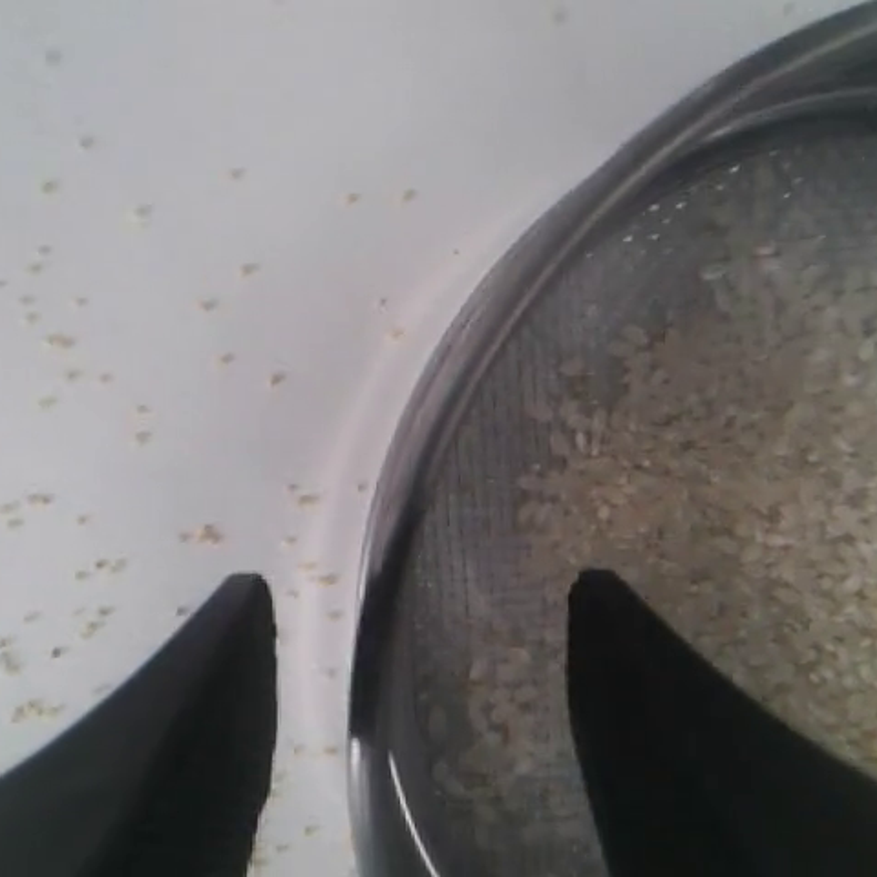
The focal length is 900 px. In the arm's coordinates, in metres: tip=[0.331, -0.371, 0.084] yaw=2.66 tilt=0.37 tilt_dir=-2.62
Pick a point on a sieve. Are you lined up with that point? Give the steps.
Sieve: at (839, 147)
Going straight down, the gripper lands at: (370, 564)
Error right in the picture ~ 0.084 m
Error up in the picture ~ 0.074 m
Picture right, in the arm's axes = (cos(yaw), sin(yaw)) = (cos(2.66), sin(2.66)) = (-0.886, 0.463)
Picture up, in the arm's axes = (-sin(yaw), cos(yaw)) = (-0.463, -0.886)
Move = error right * picture right + error up * picture up = 0.084 * (-0.886, 0.463) + 0.074 * (-0.463, -0.886) = (-0.109, -0.027) m
Target = tip + move = (0.331, -0.371) + (-0.109, -0.027) = (0.222, -0.398) m
Distance to move = sqrt((-0.109)**2 + (-0.027)**2) = 0.112 m
Lined up (within 0.02 m)? 0.112 >= 0.02, so no
